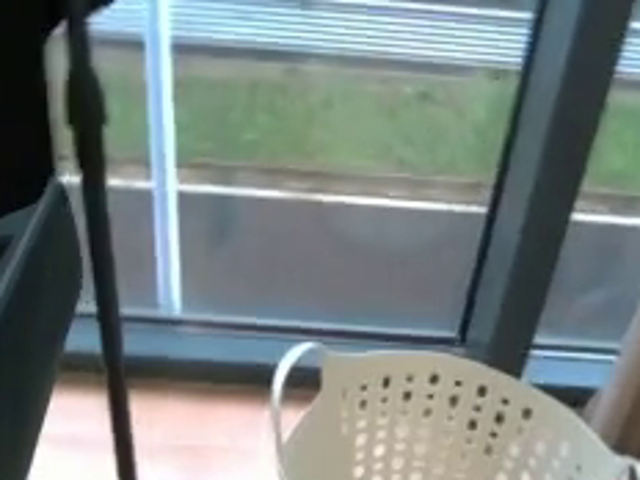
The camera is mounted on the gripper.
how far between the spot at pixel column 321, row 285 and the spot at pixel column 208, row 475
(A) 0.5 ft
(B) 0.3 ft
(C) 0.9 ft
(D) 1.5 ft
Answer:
(D) 1.5 ft
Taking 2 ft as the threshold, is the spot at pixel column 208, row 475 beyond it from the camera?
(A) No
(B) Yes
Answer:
(B) Yes
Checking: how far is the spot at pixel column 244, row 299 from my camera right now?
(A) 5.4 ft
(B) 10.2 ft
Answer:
(A) 5.4 ft
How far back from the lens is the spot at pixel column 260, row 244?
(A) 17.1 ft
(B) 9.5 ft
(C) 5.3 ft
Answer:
(C) 5.3 ft
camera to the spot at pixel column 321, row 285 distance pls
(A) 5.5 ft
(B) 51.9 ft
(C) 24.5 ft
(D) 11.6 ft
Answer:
(A) 5.5 ft
